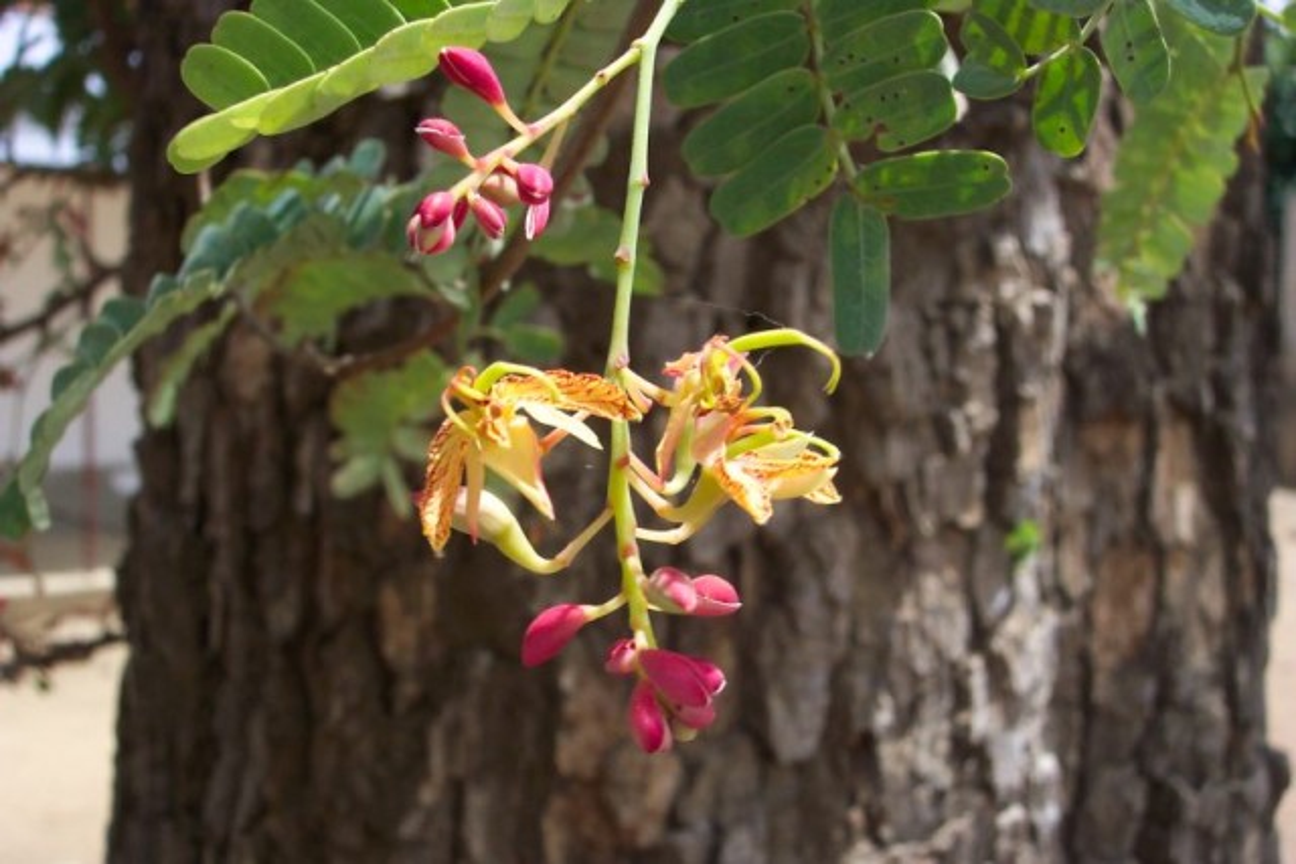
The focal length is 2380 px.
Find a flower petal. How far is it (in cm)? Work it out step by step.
Pixel: (442, 482)
Endpoints: (432, 547), (452, 423)
Size in pixels = sqrt((452 - 432)^2 + (547 - 423)^2) = 126 px
Real size ≈ 1.6 cm
Depth = focal length * real size / size in pixels = 2380 * 1.6 / 126 = 30.2 cm
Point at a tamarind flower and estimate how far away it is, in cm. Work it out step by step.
Pixel: (507, 438)
Endpoints: (420, 500), (598, 375)
Size in pixels = sqrt((598 - 420)^2 + (500 - 375)^2) = 218 px
Real size ≈ 2.8 cm
Depth = focal length * real size / size in pixels = 2380 * 2.8 / 218 = 30.6 cm
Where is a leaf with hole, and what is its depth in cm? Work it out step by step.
Pixel: (934, 183)
Endpoints: (857, 189), (1007, 179)
Size in pixels = sqrt((1007 - 857)^2 + (189 - 179)^2) = 150 px
Real size ≈ 2.3 cm
Depth = focal length * real size / size in pixels = 2380 * 2.3 / 150 = 36.5 cm
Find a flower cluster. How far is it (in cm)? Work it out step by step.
Pixel: (671, 488)
Endpoints: (432, 440), (833, 500)
Size in pixels = sqrt((833 - 432)^2 + (500 - 440)^2) = 405 px
Real size ≈ 5.2 cm
Depth = focal length * real size / size in pixels = 2380 * 5.2 / 405 = 30.6 cm
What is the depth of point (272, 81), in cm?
34.2
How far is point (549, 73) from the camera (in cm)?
43.7
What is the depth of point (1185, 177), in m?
0.53
